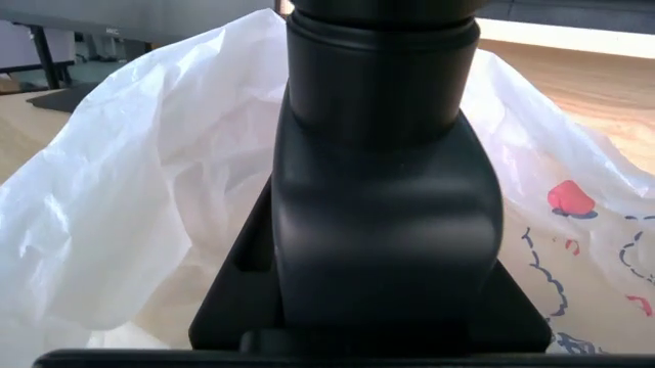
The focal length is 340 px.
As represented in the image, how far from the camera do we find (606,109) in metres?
0.283

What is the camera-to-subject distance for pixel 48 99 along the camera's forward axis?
17.34 inches

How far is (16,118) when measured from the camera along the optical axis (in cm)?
40.3

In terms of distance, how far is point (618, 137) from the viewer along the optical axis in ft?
0.943

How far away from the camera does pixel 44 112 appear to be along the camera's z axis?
1.380 feet

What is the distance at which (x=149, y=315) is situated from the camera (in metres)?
0.192
